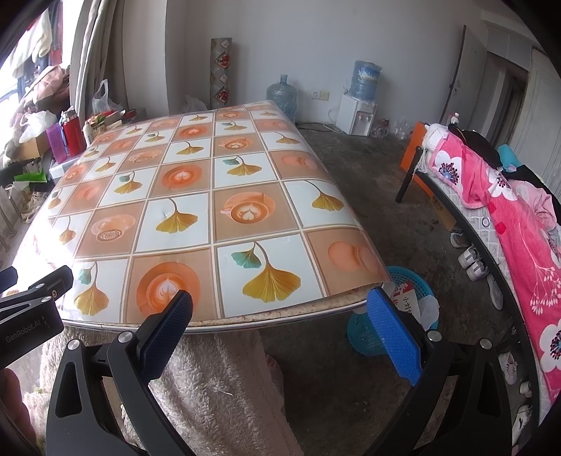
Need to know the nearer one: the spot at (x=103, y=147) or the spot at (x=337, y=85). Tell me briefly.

The spot at (x=103, y=147), I think.

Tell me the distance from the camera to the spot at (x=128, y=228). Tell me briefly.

I'd say 23.5 cm.

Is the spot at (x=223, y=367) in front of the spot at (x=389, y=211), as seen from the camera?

Yes

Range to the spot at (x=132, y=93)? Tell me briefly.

I'd estimate 91.6 cm.

